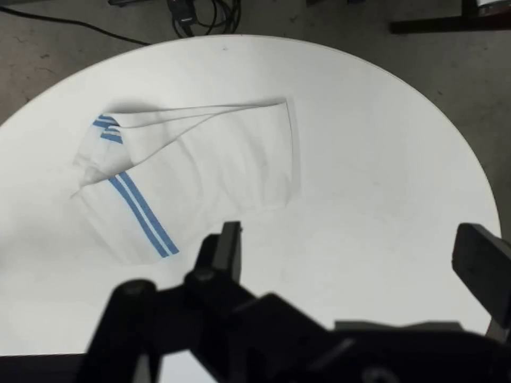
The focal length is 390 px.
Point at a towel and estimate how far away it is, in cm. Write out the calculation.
Pixel: (190, 168)
Opposite edges: (78, 191), (293, 178)
Apparent size = √((293 - 78)² + (191 - 178)²) = 215 px
True size ≈ 28.0 cm
Distance from the camera = focal length · true size / apparent size = 390 · 28.0 / 215 = 50.8 cm
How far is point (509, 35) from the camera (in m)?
1.34
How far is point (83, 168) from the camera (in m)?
0.51
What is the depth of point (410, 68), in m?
1.33
